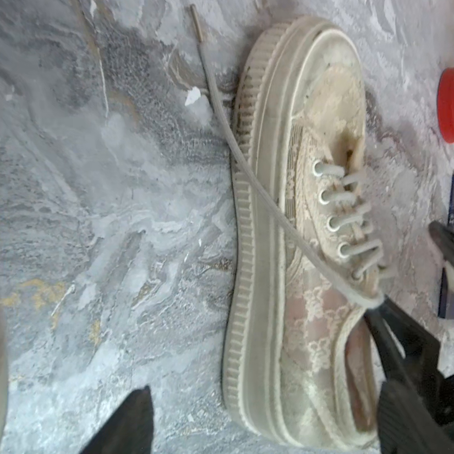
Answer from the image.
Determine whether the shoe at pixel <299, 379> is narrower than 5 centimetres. no
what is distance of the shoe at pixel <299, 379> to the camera ~19.6 centimetres
